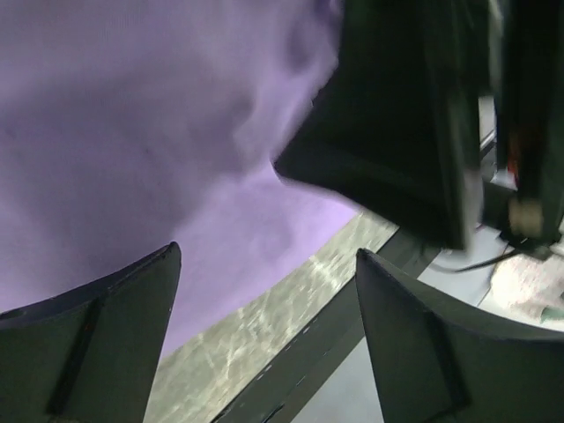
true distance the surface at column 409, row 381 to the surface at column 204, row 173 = 0.129 metres
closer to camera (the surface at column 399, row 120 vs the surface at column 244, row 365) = the surface at column 399, row 120
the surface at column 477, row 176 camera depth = 0.090 metres
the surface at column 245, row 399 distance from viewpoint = 0.326 metres
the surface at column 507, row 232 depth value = 0.415 metres
